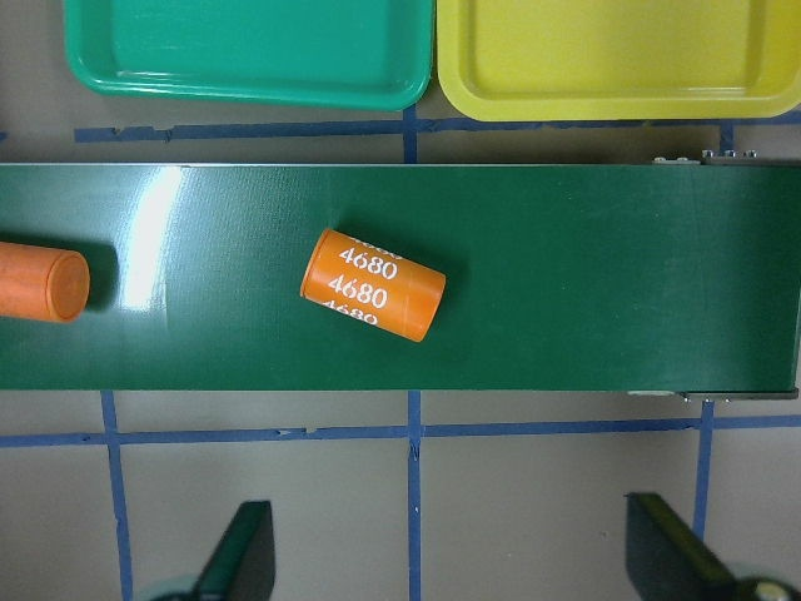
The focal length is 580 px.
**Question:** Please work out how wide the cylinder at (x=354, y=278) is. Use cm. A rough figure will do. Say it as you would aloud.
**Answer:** Five centimetres.

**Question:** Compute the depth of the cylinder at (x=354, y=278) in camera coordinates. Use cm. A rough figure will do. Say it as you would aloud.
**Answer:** Thirty-five centimetres.

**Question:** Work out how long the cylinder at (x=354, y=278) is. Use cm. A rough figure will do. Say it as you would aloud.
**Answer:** Eight centimetres.

